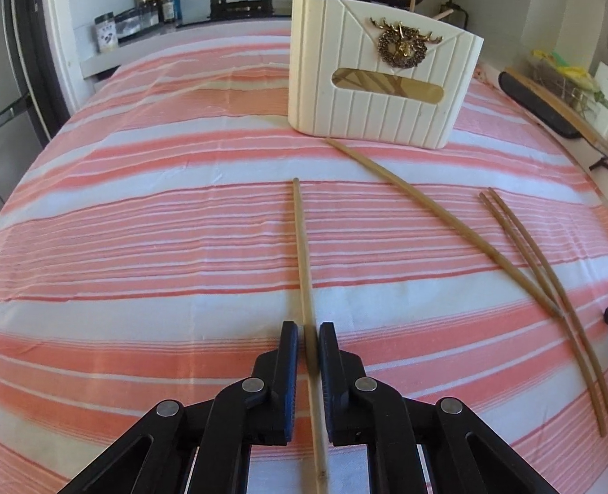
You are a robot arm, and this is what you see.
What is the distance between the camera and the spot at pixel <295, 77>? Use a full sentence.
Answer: Judging by eye, the spot at pixel <295, 77> is 197 mm from the camera.
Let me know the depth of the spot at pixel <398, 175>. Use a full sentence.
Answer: The depth at the spot at pixel <398, 175> is 204 mm.
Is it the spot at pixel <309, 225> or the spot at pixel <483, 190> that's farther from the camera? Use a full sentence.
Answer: Between the spot at pixel <309, 225> and the spot at pixel <483, 190>, the object deeper in the scene is the spot at pixel <483, 190>.
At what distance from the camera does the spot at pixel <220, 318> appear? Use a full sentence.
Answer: In this image, the depth of the spot at pixel <220, 318> is roughly 127 mm.
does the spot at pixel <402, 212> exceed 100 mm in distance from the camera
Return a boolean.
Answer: True
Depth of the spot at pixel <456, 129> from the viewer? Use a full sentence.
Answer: Looking through the camera, the spot at pixel <456, 129> is about 275 mm away.
